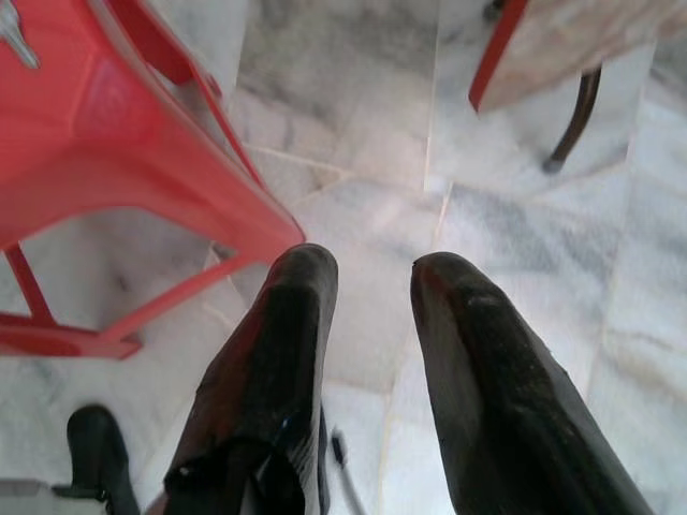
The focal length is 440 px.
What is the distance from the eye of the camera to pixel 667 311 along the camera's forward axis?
2.135ft

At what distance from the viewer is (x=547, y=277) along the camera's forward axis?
65.7 centimetres

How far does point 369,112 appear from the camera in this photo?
2.267 feet

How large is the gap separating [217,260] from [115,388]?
236 millimetres

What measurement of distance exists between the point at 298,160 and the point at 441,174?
224 mm

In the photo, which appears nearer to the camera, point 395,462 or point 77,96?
point 77,96

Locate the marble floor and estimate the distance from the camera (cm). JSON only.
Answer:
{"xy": [354, 128], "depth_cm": 68.8}

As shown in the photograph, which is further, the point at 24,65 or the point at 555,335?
the point at 555,335

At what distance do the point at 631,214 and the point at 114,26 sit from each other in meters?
0.721

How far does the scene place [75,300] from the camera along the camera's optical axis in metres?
0.646

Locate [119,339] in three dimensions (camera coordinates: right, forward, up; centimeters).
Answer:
(-27.5, 53.9, -10.8)

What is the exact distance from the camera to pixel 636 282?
65.6cm

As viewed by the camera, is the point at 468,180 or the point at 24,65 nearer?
the point at 24,65

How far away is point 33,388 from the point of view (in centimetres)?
63.2

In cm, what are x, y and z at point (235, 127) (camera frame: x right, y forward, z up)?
(-16.7, 69.1, 20.1)

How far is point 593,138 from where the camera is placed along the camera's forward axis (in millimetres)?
683

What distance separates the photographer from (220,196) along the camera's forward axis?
36.2cm

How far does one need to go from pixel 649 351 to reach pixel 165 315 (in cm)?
72.3
